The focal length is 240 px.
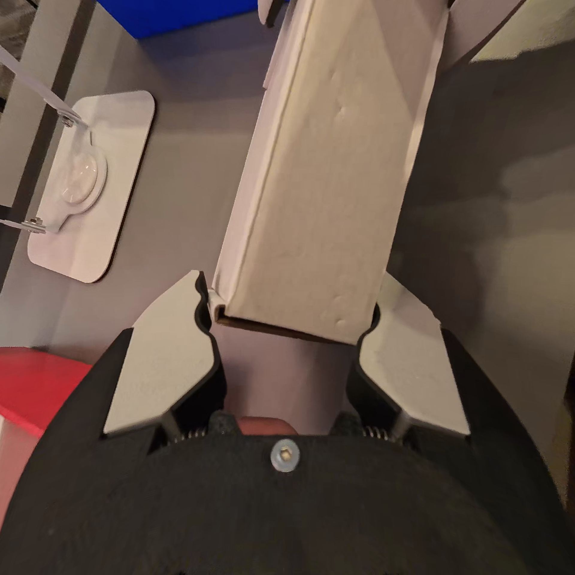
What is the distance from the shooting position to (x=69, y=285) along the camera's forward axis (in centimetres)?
28.2

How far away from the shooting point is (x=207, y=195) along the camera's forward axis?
8.88 inches

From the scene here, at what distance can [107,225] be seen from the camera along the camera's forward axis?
0.872ft

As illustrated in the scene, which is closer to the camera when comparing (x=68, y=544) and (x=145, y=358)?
(x=68, y=544)

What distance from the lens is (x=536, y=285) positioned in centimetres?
13.2

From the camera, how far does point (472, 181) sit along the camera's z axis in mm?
149

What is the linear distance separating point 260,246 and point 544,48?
220 millimetres

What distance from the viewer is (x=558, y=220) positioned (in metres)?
0.13

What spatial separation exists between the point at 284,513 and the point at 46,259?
15.76 inches

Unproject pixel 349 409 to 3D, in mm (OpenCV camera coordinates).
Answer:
(40, 80, 157)

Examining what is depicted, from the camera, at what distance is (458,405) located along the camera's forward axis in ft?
0.20

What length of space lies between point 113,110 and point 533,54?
1.286 feet

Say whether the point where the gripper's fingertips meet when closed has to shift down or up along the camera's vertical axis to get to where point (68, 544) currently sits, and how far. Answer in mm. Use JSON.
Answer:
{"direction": "down", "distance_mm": 52}

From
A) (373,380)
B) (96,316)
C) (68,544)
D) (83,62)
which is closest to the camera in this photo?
(68,544)

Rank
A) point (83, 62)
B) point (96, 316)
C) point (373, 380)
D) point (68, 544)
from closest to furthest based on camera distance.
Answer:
point (68, 544) < point (373, 380) < point (96, 316) < point (83, 62)

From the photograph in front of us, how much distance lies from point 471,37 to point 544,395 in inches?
6.69

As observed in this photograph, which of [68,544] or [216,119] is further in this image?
[216,119]

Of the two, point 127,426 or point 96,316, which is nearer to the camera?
point 127,426

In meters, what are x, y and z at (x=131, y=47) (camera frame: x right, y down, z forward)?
(-0.194, -0.298, 0.300)

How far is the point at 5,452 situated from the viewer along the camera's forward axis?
192mm

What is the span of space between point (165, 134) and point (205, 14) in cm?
12.5

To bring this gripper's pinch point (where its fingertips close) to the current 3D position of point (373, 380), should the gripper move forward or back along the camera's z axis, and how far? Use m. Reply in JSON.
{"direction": "back", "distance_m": 0.075}

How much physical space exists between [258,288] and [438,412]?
57 millimetres

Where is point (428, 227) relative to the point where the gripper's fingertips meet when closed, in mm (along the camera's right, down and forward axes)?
(90, -28, 13)

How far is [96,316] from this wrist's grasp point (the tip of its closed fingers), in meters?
0.24

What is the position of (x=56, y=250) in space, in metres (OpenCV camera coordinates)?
(-0.282, -0.046, 0.294)

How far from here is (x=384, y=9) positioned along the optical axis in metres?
0.08
